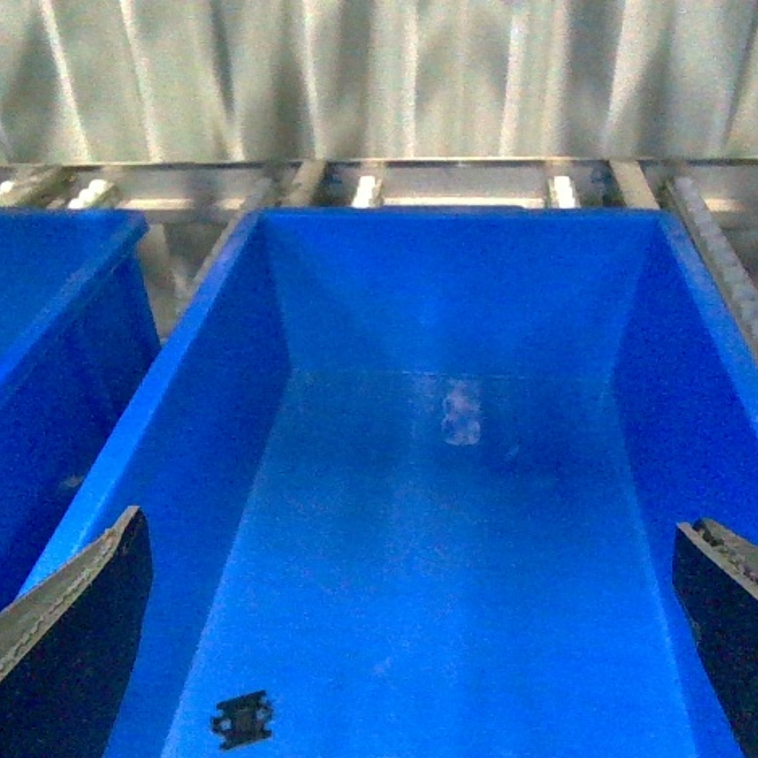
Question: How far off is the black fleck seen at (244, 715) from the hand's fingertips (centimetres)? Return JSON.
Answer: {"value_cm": 35.0}

